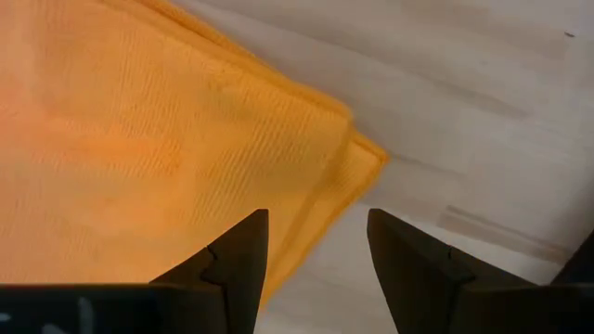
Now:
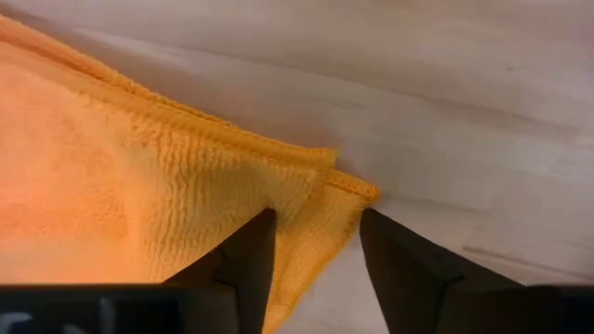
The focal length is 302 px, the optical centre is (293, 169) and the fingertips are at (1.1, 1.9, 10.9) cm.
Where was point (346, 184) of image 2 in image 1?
[365, 144]
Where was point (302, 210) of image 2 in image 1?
[328, 165]
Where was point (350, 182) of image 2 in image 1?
[367, 143]
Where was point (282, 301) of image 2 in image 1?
[296, 247]
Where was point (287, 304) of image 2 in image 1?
[299, 251]
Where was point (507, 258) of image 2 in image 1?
[484, 221]
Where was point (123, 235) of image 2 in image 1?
[182, 177]
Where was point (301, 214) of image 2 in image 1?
[326, 169]
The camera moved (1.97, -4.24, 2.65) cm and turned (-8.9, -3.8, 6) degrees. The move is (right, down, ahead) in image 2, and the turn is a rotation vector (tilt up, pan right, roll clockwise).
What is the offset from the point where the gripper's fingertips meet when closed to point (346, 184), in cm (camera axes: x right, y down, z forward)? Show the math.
In image 1: (365, 144)
Lens distortion: small
With the camera's turn undone = (365, 144) rotated by (8.9, 3.8, -6) degrees = (383, 86)
Disparity in y = 86 - 184 = -98 px
Pixels from centre = 86 - 169 = -83 px
Depth = (focal length * move down - pixels from centre * move ahead) / disparity = (302 * (-4.24) - (-83) * 2.65) / (-98) = (-1280.48 - (-219.95)) / (-98) = -1060.53 / (-98) = 10.8 cm
Right of the camera = (x - centre x) * depth / focal length = (346 - 293) * 10.8 / 302 = 1.9 cm
Down from the camera = (y - centre y) * depth / focal length = (184 - 169) * 10.8 / 302 = 0.5 cm
From the fingertips = (right, down, depth) - fingertips = (1.9, 0.5, 10.8) - (1.1, 1.9, 10.9) = (0.8, -1.4, -0.1) cm
Between the fingers? maybe
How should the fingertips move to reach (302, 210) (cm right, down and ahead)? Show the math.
In image 1: (328, 165)
Lens distortion: small
With the camera's turn undone = (328, 165) rotated by (8.9, 3.8, -6) degrees = (346, 113)
Disparity in y = 113 - 210 = -97 px
Pixels from centre = 113 - 169 = -56 px
Depth = (focal length * move down - pixels from centre * move ahead) / disparity = (302 * (-4.24) - (-56) * 2.65) / (-97) = (-1280.48 - (-148.4)) / (-97) = -1132.08 / (-97) = 11.7 cm
Right of the camera = (x - centre x) * depth / focal length = (302 - 293) * 11.7 / 302 = 0.3 cm
Down from the camera = (y - centre y) * depth / focal length = (210 - 169) * 11.7 / 302 = 1.6 cm
From the fingertips = (right, down, depth) - fingertips = (0.3, 1.6, 11.7) - (1.1, 1.9, 10.9) = (-0.8, -0.3, 0.8) cm
Between the fingers? maybe
